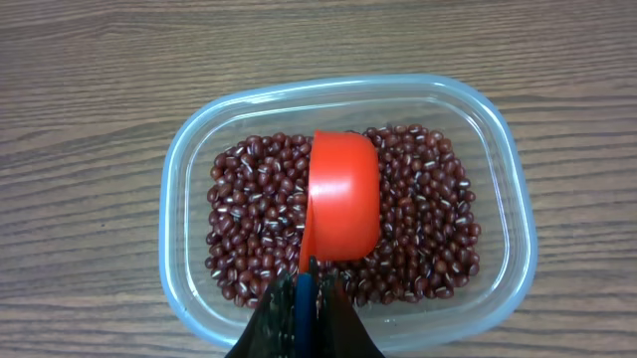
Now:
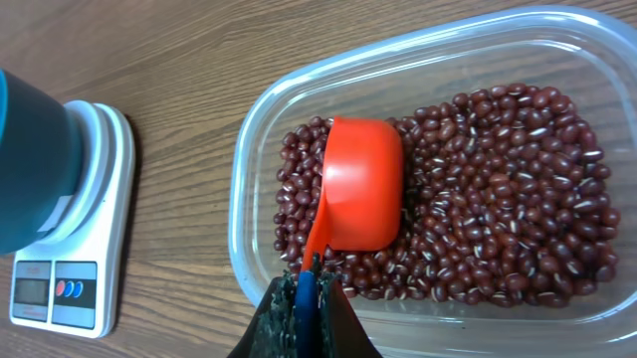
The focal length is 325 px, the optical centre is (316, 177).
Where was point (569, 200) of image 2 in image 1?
[451, 217]
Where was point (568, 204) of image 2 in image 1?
[451, 220]
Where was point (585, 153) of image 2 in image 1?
[460, 183]
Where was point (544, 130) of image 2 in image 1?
[433, 163]
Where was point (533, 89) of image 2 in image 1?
[425, 130]
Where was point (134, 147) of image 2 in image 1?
out of view
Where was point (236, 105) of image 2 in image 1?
[128, 110]
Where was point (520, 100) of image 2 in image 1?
[417, 138]
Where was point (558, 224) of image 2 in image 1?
[444, 235]
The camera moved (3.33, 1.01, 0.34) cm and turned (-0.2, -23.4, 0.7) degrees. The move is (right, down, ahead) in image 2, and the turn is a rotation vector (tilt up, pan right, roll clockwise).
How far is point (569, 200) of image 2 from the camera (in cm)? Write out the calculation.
In image 1: (451, 217)
Lens distortion: small
With the camera's turn undone = (451, 217) rotated by (0.2, 23.4, -0.7) degrees = (653, 226)
Parallax in x = 653 - 569 = 84 px
Pixels from centre = 653 - 316 = 337 px
Depth = (focal length * move right - pixels from centre * move ahead) / parallax = (325 * 3.33 - 337 * 0.34) / 84 = (1082.25 - 114.58) / 84 = 967.67 / 84 = 11.5 cm
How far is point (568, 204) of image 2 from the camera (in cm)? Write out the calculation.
In image 1: (451, 220)
Lens distortion: small
With the camera's turn undone = (451, 220) rotated by (0.2, 23.4, -0.7) degrees = (653, 230)
Parallax in x = 653 - 568 = 85 px
Pixels from centre = 653 - 316 = 337 px
Depth = (focal length * move right - pixels from centre * move ahead) / parallax = (325 * 3.33 - 337 * 0.34) / 85 = (1082.25 - 114.58) / 85 = 967.67 / 85 = 11.4 cm
